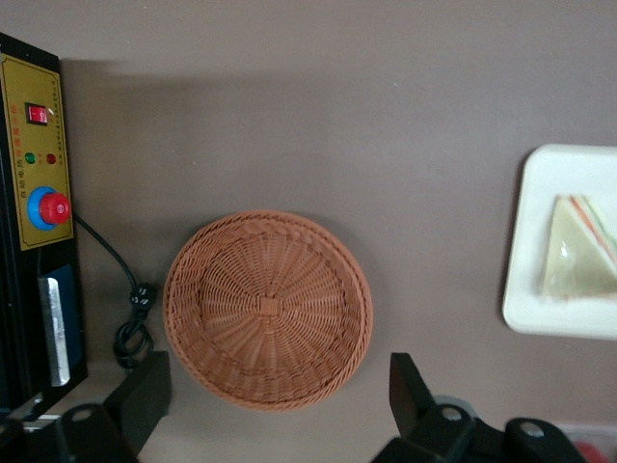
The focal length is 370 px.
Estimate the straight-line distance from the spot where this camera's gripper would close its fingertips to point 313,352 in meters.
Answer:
0.417

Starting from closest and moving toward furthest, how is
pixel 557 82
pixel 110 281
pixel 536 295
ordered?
1. pixel 557 82
2. pixel 536 295
3. pixel 110 281

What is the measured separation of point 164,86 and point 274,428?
0.550m

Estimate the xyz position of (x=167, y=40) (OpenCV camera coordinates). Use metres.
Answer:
(-0.198, -0.270, 0.510)

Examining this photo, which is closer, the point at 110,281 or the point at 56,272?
the point at 56,272

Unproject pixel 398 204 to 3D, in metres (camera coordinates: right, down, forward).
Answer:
(0.124, -0.045, 0.531)

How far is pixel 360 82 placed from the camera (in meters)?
0.505

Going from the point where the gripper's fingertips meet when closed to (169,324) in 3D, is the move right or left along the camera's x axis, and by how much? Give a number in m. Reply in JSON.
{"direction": "left", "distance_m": 0.189}

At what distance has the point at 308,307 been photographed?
55.1 cm

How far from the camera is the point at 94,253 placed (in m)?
0.569

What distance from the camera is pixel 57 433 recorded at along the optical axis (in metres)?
0.097

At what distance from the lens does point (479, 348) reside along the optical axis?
56.2cm

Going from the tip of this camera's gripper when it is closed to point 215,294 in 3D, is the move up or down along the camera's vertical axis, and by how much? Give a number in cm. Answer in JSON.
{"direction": "down", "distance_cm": 3.4}

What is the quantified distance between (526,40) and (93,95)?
0.594 metres

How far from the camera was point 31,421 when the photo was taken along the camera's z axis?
19.37 inches

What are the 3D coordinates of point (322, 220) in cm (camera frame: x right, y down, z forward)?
(1.6, -2.3, 54.0)

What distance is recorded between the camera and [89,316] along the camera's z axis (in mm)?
589

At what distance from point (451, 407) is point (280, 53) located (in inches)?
19.85

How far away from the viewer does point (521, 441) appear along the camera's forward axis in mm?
91

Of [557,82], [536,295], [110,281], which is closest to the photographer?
[557,82]

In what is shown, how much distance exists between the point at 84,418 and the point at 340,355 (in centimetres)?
46.5

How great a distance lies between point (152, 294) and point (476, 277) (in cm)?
47.9

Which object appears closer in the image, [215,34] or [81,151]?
[215,34]

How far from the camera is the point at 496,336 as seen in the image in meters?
0.557

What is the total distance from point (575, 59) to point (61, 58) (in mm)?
695

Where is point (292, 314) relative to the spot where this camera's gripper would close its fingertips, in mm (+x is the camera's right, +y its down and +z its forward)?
(-15, 64, 391)

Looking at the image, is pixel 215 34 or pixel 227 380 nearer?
pixel 215 34
